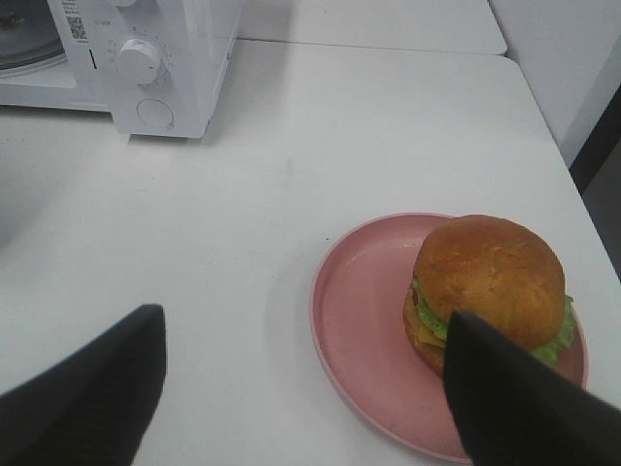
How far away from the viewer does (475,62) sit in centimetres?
67.5

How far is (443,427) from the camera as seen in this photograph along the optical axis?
33.7 centimetres

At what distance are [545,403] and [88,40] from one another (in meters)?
0.463

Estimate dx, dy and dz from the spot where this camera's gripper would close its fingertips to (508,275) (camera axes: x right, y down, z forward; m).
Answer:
(0.126, 0.007, 0.190)

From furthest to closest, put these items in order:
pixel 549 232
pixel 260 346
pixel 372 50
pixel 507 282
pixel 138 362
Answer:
pixel 372 50, pixel 549 232, pixel 260 346, pixel 507 282, pixel 138 362

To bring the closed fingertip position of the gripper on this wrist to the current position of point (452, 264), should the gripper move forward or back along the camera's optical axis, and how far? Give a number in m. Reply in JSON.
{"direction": "forward", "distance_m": 0.207}

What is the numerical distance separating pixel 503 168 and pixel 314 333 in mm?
300

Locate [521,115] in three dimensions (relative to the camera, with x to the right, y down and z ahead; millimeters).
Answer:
(258, -123, 599)

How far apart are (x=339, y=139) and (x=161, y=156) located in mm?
196

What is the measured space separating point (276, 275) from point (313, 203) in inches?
3.68

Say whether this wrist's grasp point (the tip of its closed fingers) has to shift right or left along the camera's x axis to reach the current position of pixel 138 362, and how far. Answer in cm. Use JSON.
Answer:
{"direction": "left", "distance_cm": 3.5}

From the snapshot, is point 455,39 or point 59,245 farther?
point 455,39

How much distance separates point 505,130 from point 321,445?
0.418 metres

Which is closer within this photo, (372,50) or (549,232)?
(549,232)

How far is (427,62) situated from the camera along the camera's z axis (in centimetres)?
66.9

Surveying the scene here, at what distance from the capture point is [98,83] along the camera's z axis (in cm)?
47.6

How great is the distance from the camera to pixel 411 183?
510 mm

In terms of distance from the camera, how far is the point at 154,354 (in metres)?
0.108

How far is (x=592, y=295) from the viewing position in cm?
42.5

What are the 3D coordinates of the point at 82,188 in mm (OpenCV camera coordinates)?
(-225, -26, 483)

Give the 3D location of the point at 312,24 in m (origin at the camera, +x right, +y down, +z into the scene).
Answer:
(0.003, -0.282, 0.722)

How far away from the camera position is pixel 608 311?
1.361 ft

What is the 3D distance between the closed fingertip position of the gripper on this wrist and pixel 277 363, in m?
0.264

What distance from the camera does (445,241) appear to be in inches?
13.44

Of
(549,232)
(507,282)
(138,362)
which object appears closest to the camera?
(138,362)

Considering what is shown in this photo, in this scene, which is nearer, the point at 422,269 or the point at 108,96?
the point at 422,269

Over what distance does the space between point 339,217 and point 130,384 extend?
38.4 cm
